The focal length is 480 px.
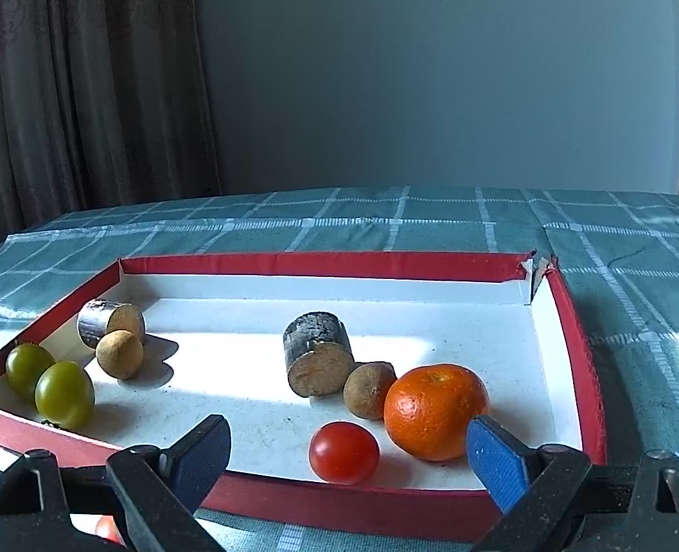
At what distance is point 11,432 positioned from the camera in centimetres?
19.0

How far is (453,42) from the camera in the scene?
3.189 feet

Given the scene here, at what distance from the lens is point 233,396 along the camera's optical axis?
24.3cm

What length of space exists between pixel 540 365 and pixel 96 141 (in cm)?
105.5

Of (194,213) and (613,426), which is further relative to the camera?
(194,213)

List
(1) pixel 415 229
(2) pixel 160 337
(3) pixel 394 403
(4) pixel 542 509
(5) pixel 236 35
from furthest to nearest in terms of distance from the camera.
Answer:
(5) pixel 236 35, (1) pixel 415 229, (2) pixel 160 337, (3) pixel 394 403, (4) pixel 542 509

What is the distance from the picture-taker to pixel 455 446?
178 mm

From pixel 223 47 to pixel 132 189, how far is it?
484mm

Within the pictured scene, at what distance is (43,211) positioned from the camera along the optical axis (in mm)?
867

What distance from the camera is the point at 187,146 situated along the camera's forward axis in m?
1.308

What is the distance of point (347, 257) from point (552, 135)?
837mm

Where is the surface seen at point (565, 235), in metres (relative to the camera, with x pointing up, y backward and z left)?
(0.041, -0.417, -0.212)

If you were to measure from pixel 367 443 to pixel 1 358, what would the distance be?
0.755ft

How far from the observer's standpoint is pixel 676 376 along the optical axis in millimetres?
212

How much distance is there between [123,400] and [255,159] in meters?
1.160

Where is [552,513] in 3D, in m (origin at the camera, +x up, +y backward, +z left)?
(-0.037, -0.065, -0.034)

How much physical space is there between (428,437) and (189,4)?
1.398 metres

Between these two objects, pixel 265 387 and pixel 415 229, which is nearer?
pixel 265 387

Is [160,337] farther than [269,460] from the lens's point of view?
Yes

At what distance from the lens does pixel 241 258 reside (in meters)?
0.340

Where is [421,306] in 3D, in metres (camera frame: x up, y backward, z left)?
(-0.020, -0.309, -0.053)

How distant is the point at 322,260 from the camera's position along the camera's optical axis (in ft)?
1.071

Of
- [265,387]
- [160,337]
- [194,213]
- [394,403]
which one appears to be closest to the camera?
[394,403]
